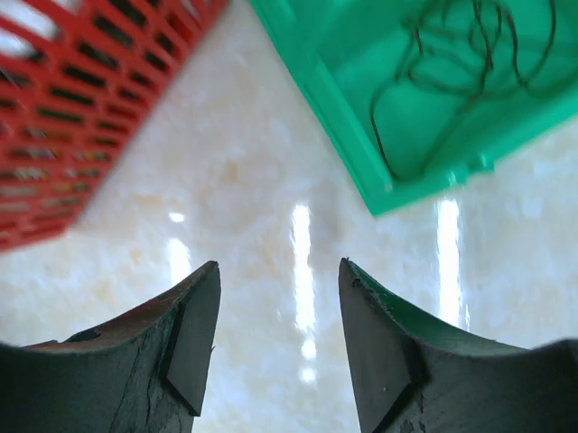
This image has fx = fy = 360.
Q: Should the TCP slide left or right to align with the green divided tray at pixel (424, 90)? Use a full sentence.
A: To grasp the green divided tray at pixel (424, 90), the jaws have to slide right.
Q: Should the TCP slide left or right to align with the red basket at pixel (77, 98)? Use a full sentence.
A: To grasp the red basket at pixel (77, 98), the jaws have to slide left.
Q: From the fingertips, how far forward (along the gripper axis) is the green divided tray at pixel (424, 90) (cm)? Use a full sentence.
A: Measured along the approach axis, the fingertips are short of the green divided tray at pixel (424, 90) by 14.9 cm.
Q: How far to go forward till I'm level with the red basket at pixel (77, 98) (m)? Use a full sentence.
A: Ignoring sideways offset, the red basket at pixel (77, 98) is ahead of the fingertips along the tool axis by 0.112 m.
